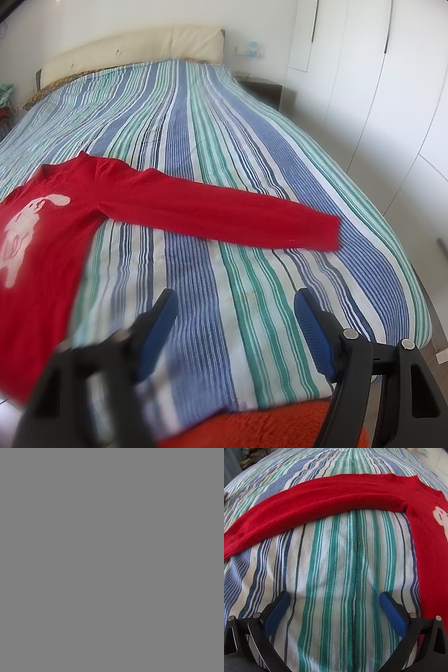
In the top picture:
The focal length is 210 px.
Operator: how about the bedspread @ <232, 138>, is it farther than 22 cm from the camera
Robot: Yes
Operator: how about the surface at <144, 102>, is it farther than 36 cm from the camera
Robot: Yes
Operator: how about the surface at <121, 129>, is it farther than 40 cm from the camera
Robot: Yes
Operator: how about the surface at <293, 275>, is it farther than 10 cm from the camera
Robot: Yes
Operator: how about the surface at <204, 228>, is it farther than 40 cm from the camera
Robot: No
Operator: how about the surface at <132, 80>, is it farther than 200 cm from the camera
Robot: No
